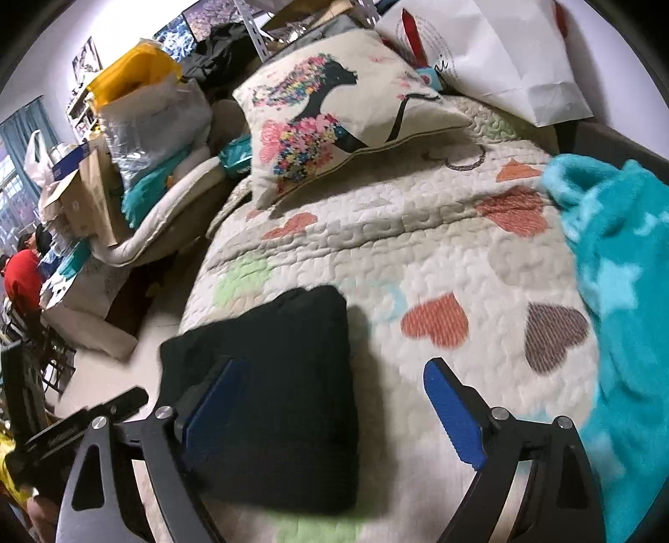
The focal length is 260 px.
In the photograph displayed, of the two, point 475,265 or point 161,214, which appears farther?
point 161,214

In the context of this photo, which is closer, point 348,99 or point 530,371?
point 530,371

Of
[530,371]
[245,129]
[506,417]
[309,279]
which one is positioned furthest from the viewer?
[245,129]

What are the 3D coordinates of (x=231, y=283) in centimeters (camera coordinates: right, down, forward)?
(-14.3, -0.6, 35.3)

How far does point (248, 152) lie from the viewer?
0.504 m

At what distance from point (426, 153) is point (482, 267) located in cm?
25.9

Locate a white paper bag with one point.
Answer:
[502, 54]

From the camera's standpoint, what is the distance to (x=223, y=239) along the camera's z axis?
0.453 meters

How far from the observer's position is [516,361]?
172 mm

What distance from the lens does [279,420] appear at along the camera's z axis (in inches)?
6.02

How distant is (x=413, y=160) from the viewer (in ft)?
1.264

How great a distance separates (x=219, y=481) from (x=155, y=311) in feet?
3.905

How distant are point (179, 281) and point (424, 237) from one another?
119.4 centimetres

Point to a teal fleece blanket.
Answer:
(619, 301)

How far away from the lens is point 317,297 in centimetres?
22.9

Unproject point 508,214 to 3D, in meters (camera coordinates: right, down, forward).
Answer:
(0.218, -0.090, 0.251)

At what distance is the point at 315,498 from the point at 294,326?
0.128 metres

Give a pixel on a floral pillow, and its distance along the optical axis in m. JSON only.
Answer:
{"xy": [335, 100], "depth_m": 0.325}

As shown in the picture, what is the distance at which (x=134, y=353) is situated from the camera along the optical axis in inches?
35.60

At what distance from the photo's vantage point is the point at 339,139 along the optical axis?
33.9 centimetres
